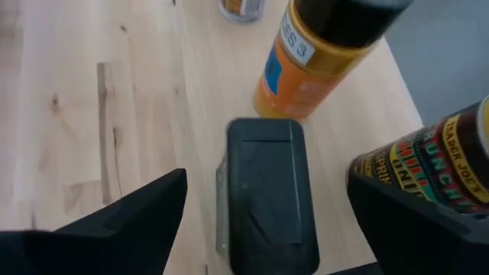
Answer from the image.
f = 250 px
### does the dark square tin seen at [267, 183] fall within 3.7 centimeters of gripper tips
Yes

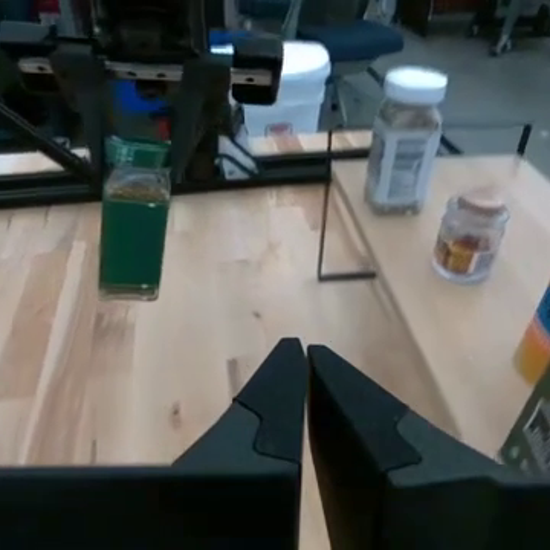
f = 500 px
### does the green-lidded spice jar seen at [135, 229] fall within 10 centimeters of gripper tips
No

